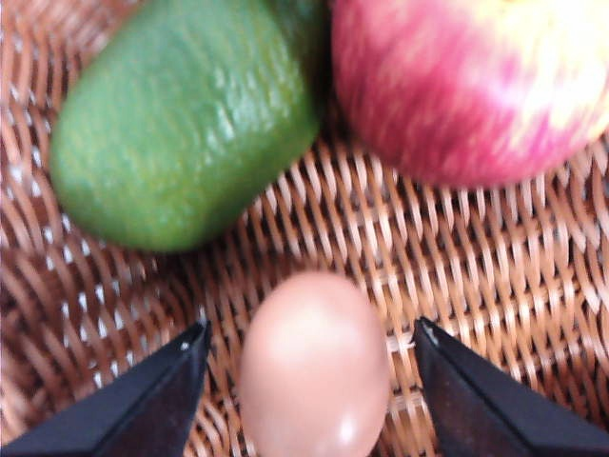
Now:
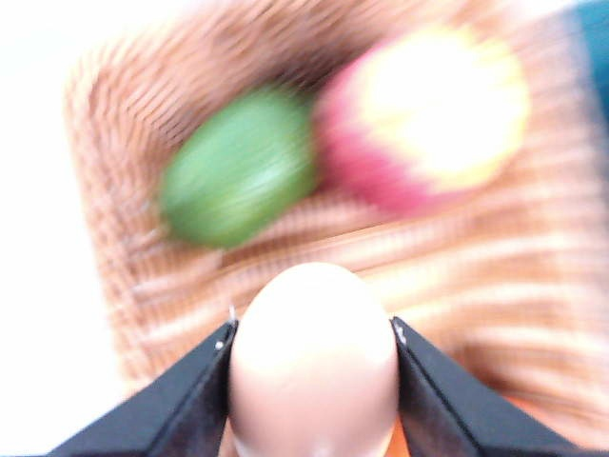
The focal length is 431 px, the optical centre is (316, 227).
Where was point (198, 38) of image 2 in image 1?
out of view
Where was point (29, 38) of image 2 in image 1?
out of view
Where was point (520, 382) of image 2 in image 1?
out of view
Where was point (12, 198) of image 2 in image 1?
out of view
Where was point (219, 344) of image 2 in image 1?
on the gripper
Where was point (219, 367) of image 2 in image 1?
on the gripper
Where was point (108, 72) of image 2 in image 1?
out of view
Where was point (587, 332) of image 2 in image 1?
out of view
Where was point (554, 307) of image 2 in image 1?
out of view
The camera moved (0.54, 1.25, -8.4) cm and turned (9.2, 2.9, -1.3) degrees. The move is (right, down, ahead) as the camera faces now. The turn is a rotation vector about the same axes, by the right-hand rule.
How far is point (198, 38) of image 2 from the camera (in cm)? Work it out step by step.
Same point in image 1: out of view, so can't triangulate
Estimated depth ≈ 18.4 cm
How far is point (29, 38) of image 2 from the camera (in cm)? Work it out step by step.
Same point in image 1: out of view, so can't triangulate
Estimated depth ≈ 24.8 cm
